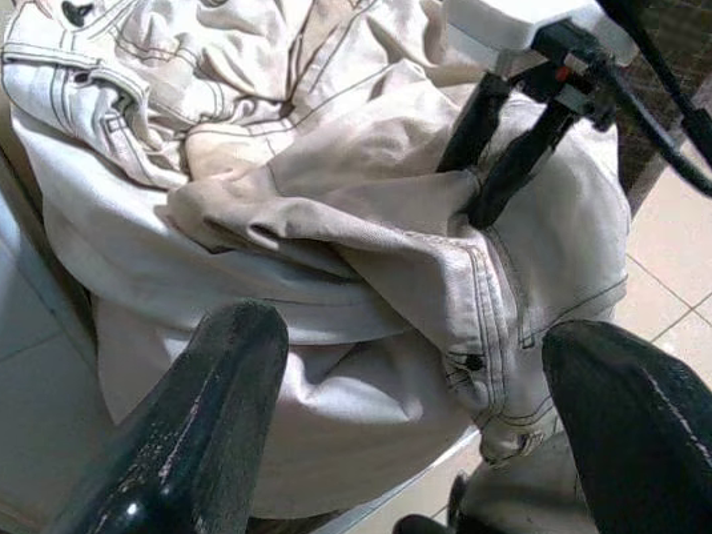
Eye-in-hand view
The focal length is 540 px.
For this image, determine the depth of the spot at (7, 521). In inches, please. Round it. 19
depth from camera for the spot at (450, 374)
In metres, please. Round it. 0.29
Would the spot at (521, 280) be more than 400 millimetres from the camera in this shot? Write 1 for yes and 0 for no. 0
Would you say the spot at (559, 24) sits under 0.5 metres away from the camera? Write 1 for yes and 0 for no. 1
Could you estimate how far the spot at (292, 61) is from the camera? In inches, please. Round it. 16
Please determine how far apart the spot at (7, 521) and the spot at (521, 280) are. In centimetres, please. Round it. 50
